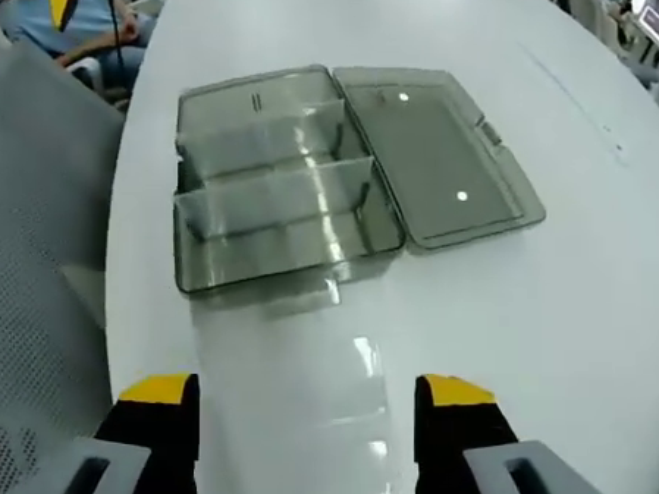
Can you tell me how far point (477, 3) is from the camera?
0.430 metres

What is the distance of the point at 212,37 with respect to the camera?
315 millimetres

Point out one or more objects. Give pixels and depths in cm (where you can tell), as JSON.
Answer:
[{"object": "office chair", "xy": [0, 321]}, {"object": "box", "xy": [275, 192], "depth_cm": 17.1}]

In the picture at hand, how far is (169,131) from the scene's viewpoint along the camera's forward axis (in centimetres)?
23.8

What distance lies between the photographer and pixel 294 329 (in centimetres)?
17.4

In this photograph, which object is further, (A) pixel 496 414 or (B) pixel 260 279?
(B) pixel 260 279

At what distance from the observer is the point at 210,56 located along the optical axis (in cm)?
29.3

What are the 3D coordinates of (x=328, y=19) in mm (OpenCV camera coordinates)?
(4, -305, 336)

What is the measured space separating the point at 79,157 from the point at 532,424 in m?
0.413

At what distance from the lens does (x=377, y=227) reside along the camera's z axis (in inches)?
7.17

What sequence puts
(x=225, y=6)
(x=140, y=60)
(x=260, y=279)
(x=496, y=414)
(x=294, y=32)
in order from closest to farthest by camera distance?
(x=496, y=414) → (x=260, y=279) → (x=294, y=32) → (x=225, y=6) → (x=140, y=60)

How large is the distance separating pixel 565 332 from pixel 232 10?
0.560m

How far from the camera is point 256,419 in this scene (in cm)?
15.1

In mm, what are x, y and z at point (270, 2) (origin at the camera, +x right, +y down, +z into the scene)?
(-84, -382, 366)

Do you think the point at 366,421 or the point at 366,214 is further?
the point at 366,214

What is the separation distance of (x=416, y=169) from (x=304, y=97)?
0.107 metres

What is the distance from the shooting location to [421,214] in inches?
6.93

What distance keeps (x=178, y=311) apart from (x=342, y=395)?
0.364 feet
